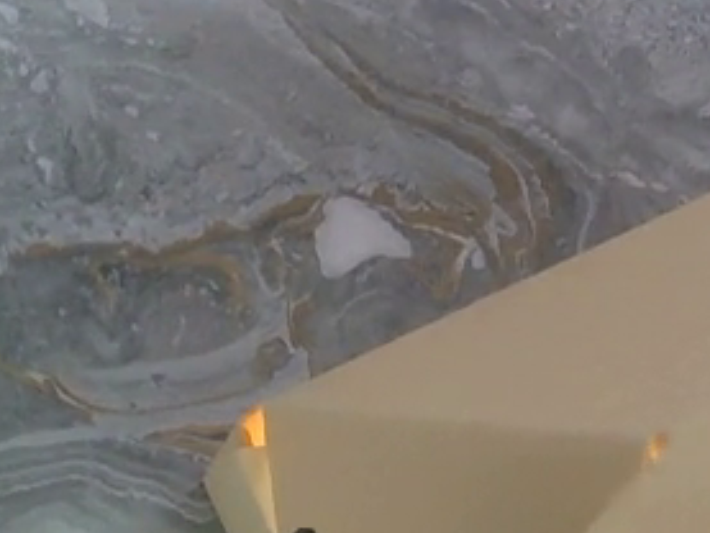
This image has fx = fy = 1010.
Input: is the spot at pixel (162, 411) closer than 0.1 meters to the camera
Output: Nope.
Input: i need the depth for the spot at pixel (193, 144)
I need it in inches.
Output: 8.8 inches.
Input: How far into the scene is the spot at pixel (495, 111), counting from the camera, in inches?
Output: 9.8 inches.
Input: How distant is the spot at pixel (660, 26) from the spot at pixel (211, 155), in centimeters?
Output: 13.3 centimeters.
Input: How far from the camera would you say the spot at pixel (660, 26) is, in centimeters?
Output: 27.3 centimeters.
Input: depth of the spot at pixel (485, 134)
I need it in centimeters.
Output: 24.5 centimeters.
